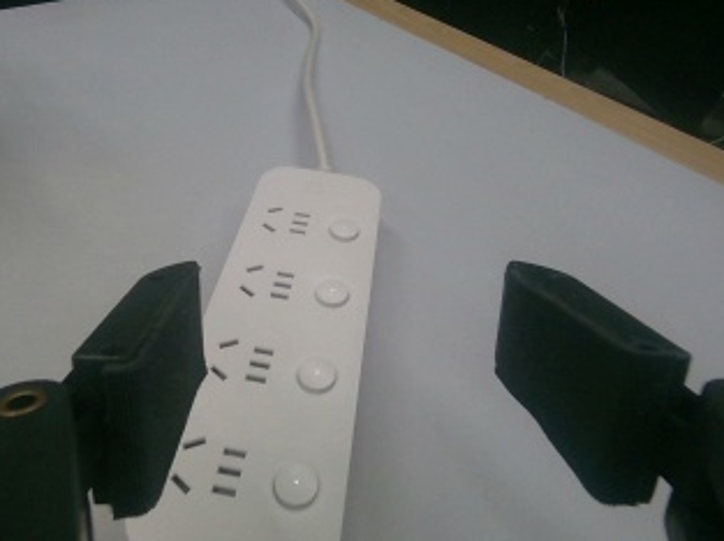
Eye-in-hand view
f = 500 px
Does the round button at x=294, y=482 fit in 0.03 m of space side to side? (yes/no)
yes
